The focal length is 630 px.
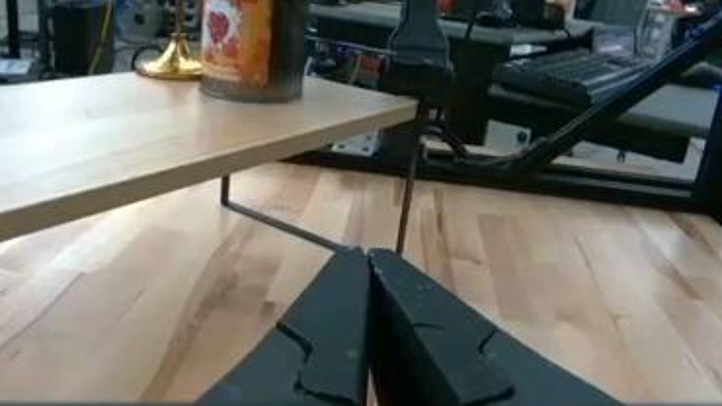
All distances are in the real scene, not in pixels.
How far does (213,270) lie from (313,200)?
151 millimetres

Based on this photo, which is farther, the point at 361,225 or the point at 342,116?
the point at 361,225

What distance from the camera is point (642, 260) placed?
552 mm

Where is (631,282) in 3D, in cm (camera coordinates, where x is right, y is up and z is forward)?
(20.9, -6.1, 51.5)

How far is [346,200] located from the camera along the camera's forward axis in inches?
22.65

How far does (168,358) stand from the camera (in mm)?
353

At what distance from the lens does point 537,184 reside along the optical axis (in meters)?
0.676

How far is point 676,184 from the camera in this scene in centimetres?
70.0

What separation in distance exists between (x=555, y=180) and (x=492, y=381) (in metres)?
0.641

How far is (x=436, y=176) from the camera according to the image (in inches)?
26.42

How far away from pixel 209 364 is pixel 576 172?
19.20 inches

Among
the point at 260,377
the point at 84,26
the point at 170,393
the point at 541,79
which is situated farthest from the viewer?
the point at 84,26

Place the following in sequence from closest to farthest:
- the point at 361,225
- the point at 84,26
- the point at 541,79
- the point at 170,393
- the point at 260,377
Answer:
1. the point at 260,377
2. the point at 170,393
3. the point at 361,225
4. the point at 541,79
5. the point at 84,26

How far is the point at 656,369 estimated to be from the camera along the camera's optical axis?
40.5 cm

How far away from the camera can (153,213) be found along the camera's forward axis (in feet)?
1.643

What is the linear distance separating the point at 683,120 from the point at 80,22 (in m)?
2.442

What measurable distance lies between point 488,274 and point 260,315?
0.186 metres

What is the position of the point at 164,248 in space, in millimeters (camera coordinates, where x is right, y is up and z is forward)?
(-145, -34, 458)

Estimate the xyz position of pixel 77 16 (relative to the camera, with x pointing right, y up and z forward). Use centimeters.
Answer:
(-119.6, 78.3, 251.9)

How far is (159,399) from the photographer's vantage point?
32.5cm

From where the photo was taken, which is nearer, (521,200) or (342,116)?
(342,116)

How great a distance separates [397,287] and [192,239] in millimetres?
407

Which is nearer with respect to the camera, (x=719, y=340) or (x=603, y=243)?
(x=719, y=340)
